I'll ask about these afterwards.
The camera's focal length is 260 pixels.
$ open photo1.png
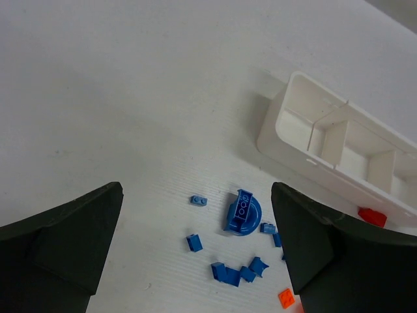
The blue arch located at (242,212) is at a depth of 280 mm.
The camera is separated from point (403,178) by 401 mm.
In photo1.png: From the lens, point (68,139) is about 258 mm away.
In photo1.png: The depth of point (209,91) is 328 mm.
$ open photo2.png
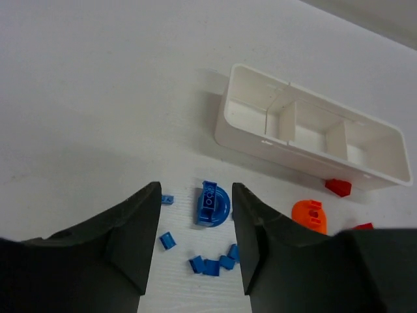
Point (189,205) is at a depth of 297 mm.
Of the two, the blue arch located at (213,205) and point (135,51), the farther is point (135,51).
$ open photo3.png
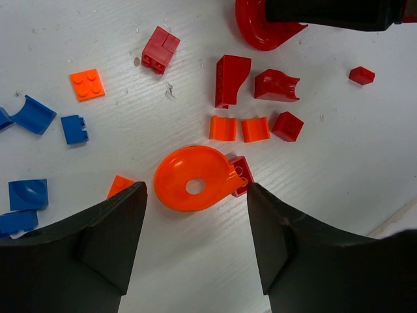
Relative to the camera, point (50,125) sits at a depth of 148 mm.
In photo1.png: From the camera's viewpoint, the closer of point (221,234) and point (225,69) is point (221,234).
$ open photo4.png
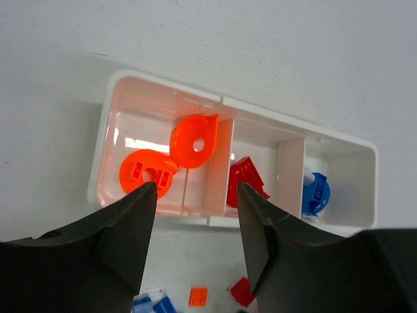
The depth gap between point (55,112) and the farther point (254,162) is 75 mm.
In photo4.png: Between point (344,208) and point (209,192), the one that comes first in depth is point (209,192).
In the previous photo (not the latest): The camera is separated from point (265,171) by 188 mm.
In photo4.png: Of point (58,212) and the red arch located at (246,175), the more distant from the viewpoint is the red arch located at (246,175).
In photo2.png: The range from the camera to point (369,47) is 571 mm.
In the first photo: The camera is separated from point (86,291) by 107 mm.
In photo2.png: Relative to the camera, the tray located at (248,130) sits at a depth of 290 mm.
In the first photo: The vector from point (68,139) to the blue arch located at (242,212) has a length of 197 mm.
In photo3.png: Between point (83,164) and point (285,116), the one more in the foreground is point (83,164).
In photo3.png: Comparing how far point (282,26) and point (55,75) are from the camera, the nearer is point (55,75).
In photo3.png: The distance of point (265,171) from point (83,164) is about 123 mm.
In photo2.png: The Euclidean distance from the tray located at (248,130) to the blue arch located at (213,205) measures 93 mm.
